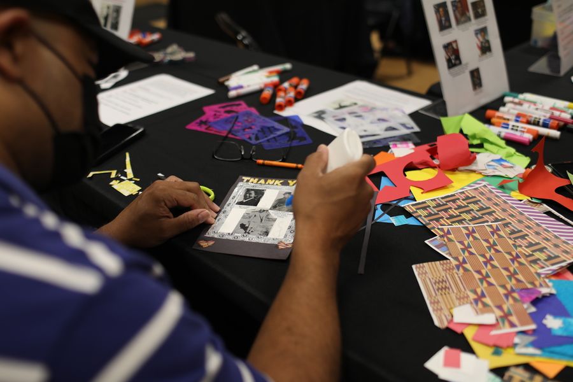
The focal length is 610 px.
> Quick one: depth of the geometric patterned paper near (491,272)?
~30.8 inches
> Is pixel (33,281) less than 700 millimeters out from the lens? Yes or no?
yes
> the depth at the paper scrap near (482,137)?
~42.0 inches
